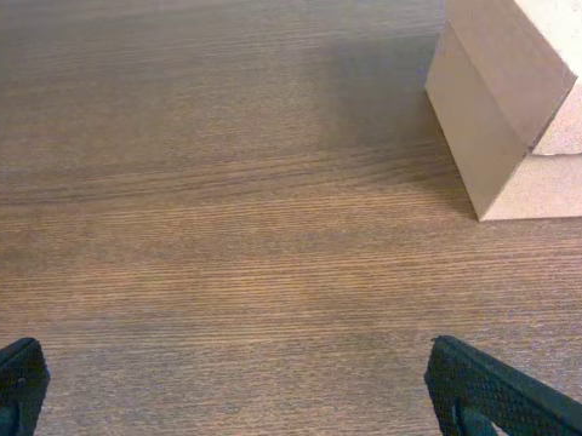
How far forward is the box at pixel x=528, y=78, measured from the fingertips along where the gripper points in mm? Just the number. -> 124
In which lateral direction, left or right, does the box at pixel x=528, y=78 sit relative to the gripper? -> right
